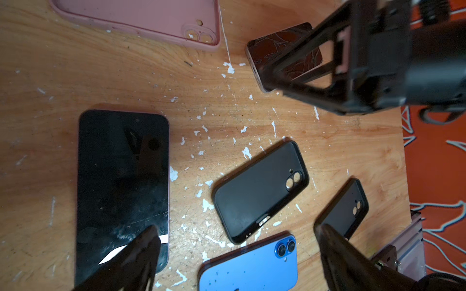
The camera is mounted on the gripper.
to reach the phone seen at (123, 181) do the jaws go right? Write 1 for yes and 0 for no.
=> 0
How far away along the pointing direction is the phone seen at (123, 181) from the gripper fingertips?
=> That'd be 57 mm.
